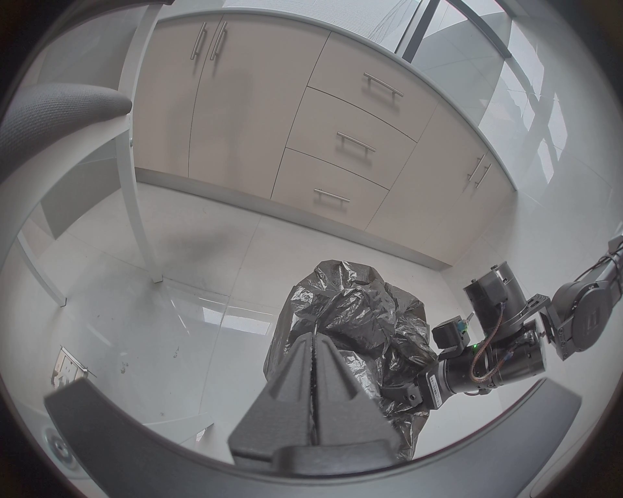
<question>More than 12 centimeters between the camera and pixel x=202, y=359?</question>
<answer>yes</answer>
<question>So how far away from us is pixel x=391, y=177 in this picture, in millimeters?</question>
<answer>609</answer>
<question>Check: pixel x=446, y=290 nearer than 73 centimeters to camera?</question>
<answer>no</answer>
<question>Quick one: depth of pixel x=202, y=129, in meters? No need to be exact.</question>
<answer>0.47</answer>
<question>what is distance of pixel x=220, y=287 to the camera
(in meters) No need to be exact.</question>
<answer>0.44</answer>
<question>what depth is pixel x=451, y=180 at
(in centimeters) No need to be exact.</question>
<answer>59</answer>
